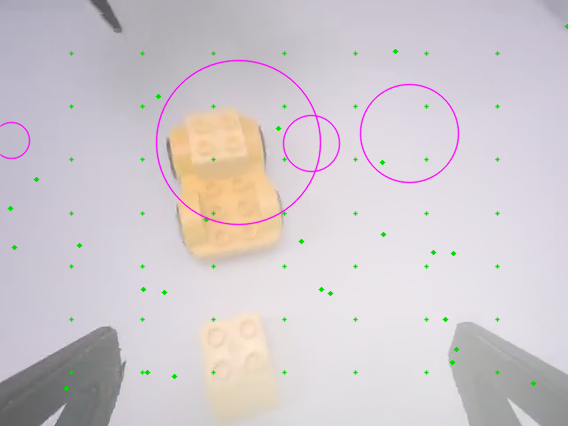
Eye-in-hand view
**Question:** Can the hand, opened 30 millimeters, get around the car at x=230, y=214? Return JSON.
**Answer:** {"estimate": false}

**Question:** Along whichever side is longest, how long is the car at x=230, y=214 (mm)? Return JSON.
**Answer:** {"estimate_mm": 88}

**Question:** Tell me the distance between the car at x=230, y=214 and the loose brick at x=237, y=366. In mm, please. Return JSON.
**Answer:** {"estimate_mm": 81}

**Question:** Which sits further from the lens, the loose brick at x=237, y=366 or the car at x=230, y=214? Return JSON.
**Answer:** {"estimate": "car"}

